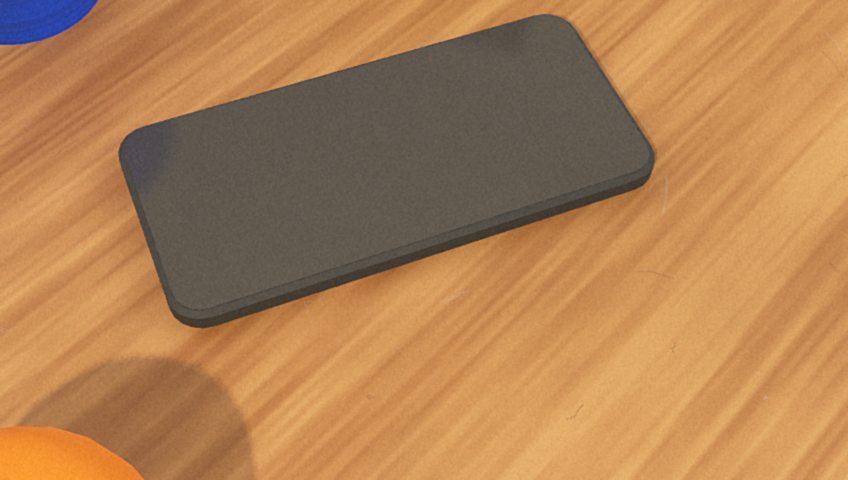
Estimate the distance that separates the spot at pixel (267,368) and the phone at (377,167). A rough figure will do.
70 mm
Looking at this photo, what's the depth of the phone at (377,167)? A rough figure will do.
376 mm
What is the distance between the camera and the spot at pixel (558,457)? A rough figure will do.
332 mm
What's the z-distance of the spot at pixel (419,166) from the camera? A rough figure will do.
377 mm
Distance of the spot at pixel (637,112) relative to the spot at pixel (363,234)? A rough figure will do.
101 mm
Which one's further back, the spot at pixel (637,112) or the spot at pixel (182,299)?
the spot at pixel (637,112)
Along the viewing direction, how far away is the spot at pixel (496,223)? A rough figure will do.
367 mm
